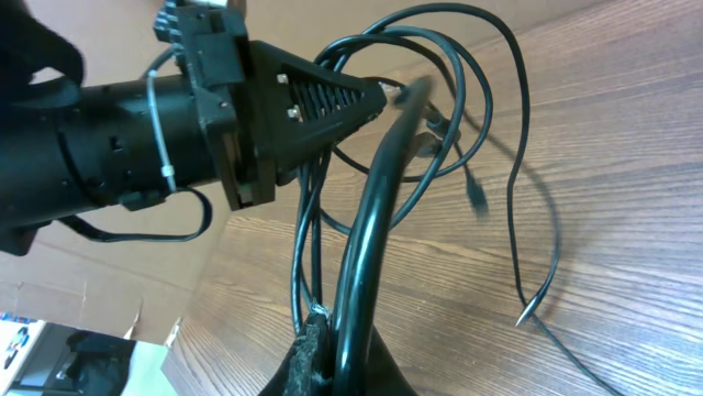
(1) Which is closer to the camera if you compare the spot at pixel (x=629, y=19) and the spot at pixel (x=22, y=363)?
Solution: spot at pixel (x=629, y=19)
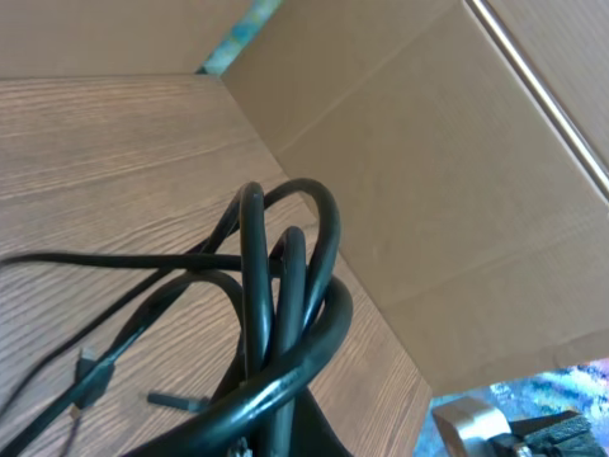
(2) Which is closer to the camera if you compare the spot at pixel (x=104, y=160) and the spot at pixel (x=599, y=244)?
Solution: spot at pixel (x=104, y=160)
